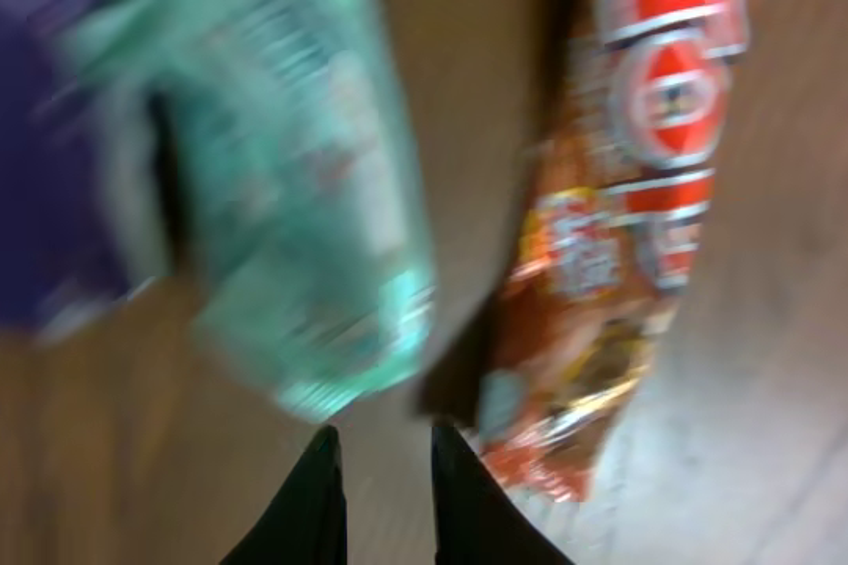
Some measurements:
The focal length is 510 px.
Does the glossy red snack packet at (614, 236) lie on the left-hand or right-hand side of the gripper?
right
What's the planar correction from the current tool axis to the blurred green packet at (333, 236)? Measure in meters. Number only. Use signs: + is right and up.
(-0.01, 0.03)
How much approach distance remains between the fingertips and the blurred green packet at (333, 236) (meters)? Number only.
0.03
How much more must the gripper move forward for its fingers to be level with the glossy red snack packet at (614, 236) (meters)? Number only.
0.06
